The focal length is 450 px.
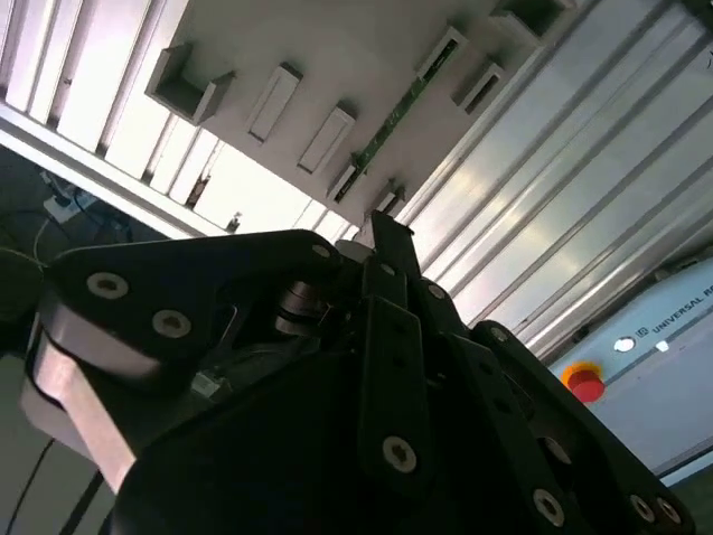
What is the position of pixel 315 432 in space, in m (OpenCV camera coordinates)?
(-0.007, 0.026, 0.071)

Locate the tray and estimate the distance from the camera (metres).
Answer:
(335, 45), 0.299 metres

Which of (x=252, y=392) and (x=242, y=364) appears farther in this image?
(x=242, y=364)

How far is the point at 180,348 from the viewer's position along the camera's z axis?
72 millimetres

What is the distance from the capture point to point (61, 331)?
0.231ft

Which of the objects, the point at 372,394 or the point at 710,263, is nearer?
the point at 372,394

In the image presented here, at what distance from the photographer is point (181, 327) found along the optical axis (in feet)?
0.249

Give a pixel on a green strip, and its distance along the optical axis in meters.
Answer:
(397, 110), 0.319 meters

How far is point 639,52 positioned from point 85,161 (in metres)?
0.426

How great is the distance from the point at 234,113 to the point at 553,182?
0.253 metres

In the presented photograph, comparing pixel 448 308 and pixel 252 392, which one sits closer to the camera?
pixel 252 392

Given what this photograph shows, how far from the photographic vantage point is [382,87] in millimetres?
312

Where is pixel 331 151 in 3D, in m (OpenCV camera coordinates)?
(-0.018, -0.086, 0.328)

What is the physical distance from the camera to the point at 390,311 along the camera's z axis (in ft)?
0.329

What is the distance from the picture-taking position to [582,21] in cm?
29.2

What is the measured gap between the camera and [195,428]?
6.3 cm

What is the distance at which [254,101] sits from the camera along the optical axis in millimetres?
321

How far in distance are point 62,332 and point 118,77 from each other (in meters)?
0.323

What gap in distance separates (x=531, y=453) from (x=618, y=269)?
37.3cm
